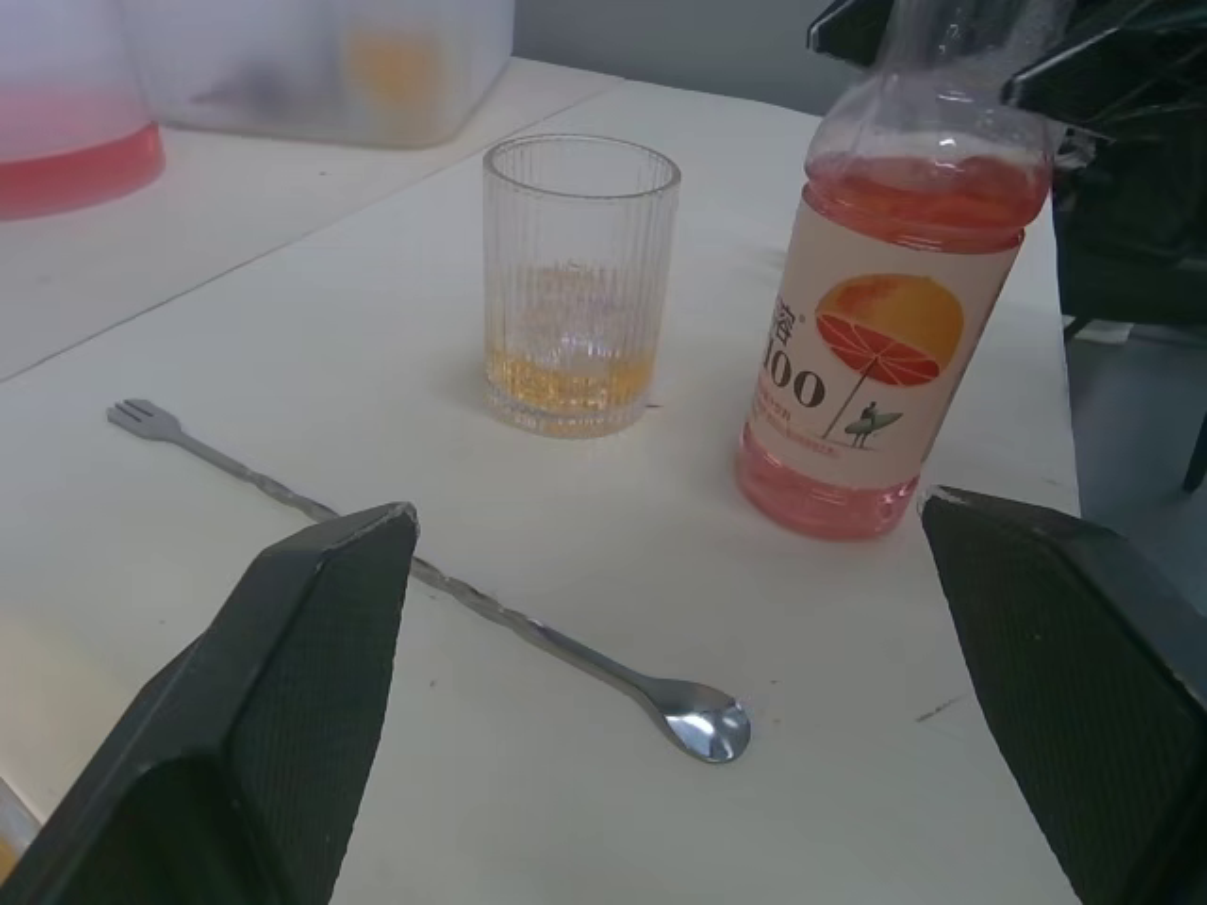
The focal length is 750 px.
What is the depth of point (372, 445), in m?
0.273
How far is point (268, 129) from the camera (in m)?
0.515
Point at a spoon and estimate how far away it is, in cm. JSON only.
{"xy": [706, 724], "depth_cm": 19.2}
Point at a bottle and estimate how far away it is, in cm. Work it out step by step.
Position in the image: (928, 183)
Endpoints: (795, 234), (1002, 283)
Apparent span = √((1002 - 795)² + (283 - 234)²) = 213 px
Actual span ≈ 5.6 cm
Depth = focal length × actual span / apparent span = 750 × 5.6 / 213 = 19.7 cm
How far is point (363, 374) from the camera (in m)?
0.309
